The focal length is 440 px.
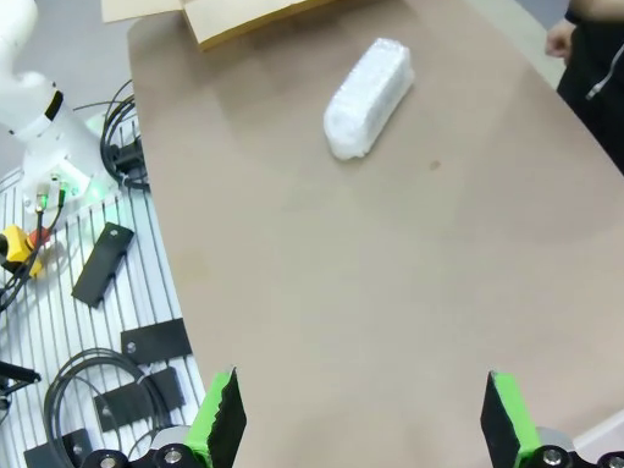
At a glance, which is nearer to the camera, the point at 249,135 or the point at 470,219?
the point at 470,219

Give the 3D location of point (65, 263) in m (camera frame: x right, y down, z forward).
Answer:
(-0.456, 0.049, 0.732)

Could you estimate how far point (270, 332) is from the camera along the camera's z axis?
47.9cm

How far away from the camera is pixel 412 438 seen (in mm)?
406

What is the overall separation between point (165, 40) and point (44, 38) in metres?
2.57

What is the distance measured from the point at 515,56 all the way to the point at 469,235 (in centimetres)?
33.6

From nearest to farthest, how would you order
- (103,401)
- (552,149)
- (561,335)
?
(561,335) → (552,149) → (103,401)

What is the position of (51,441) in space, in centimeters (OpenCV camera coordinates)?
(-42.3, 32.3, 56.9)

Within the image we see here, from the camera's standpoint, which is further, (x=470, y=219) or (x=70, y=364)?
(x=70, y=364)

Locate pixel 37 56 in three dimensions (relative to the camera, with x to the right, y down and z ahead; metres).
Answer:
(-1.837, -1.189, 2.390)

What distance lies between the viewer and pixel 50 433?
577 millimetres

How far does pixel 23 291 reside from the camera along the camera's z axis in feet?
2.37

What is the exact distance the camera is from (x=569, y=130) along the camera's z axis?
21.22 inches

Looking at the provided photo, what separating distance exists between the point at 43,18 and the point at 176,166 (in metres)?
3.16

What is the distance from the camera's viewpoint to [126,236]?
0.72 meters

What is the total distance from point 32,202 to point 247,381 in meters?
0.57

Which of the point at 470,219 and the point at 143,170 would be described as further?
the point at 143,170

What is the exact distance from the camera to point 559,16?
185.2cm

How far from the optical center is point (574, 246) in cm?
46.6

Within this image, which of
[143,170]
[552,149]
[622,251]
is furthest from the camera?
[143,170]

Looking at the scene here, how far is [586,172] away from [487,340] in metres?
0.27

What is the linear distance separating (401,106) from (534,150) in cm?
19.2

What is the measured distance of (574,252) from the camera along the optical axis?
46.3cm
